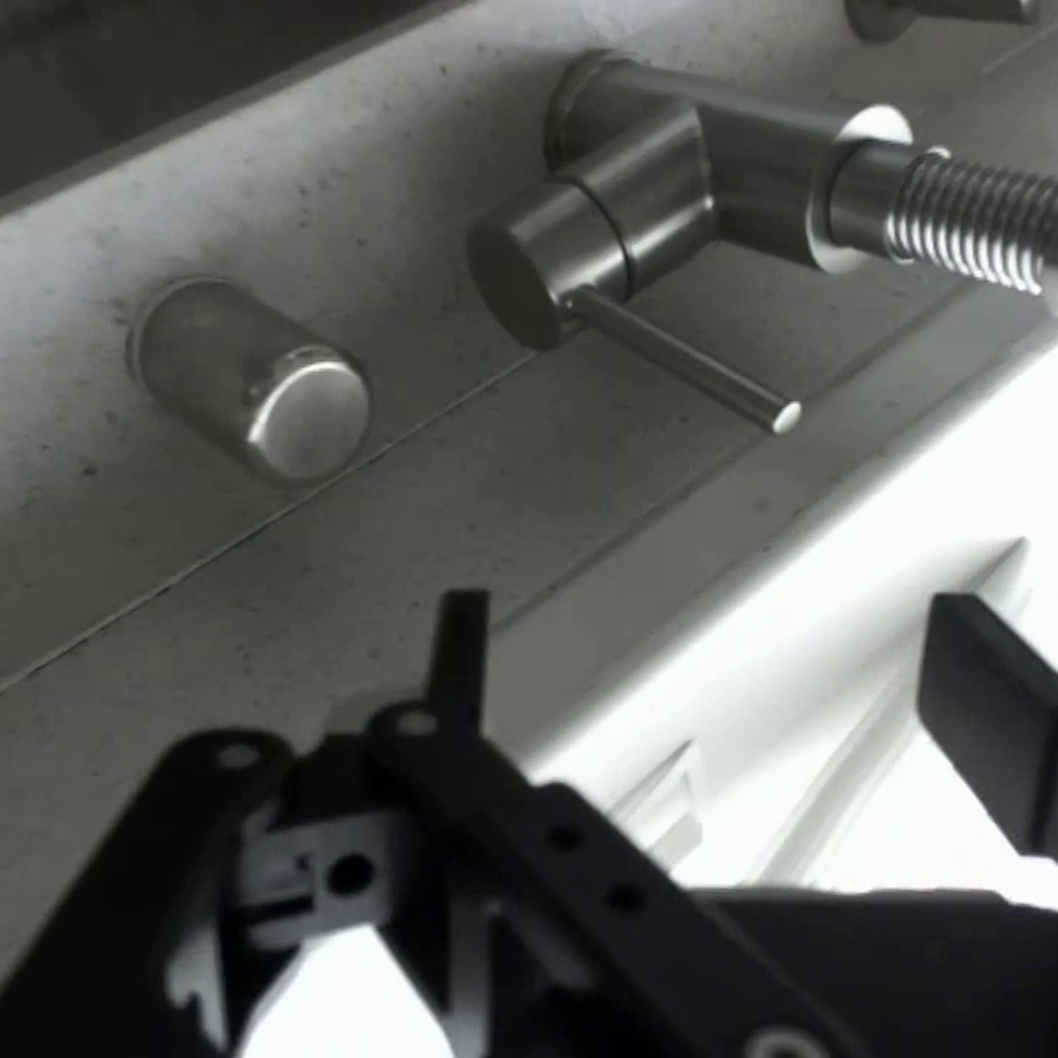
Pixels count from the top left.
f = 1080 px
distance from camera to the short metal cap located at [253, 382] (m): 0.282
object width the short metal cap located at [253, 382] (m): 0.040
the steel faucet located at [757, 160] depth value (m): 0.314
